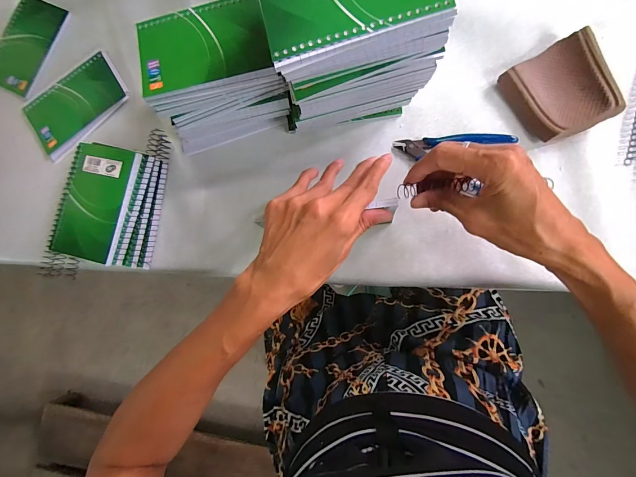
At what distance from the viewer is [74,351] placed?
1.340 meters

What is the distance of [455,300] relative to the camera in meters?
0.481

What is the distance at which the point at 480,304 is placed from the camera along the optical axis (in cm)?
47.9

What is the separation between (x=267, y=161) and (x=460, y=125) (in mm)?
219

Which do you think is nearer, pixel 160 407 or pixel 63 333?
pixel 160 407

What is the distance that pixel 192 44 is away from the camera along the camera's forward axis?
301mm

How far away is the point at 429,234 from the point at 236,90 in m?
0.244

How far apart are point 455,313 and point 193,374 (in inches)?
14.26

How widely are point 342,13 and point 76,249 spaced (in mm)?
374

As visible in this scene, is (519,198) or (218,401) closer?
(519,198)

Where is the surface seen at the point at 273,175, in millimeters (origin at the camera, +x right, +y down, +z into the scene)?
(-51, -73, 370)

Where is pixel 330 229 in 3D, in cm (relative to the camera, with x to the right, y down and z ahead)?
(1.0, -0.7, 24.0)

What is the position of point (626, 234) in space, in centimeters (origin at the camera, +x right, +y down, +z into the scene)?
(29.8, -0.4, 30.7)

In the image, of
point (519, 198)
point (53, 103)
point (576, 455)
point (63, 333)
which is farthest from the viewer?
point (63, 333)

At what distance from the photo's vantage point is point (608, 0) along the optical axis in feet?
1.109

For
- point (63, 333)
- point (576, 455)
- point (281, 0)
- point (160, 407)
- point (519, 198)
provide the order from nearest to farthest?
point (519, 198) < point (281, 0) < point (160, 407) < point (576, 455) < point (63, 333)

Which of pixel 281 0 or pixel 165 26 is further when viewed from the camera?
pixel 165 26

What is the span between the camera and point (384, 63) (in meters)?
0.267

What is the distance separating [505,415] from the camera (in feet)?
1.239

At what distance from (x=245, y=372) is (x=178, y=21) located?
4.077 feet

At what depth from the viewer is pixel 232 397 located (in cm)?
125.6

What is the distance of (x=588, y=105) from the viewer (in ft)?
1.010

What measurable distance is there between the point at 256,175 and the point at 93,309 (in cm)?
138.8
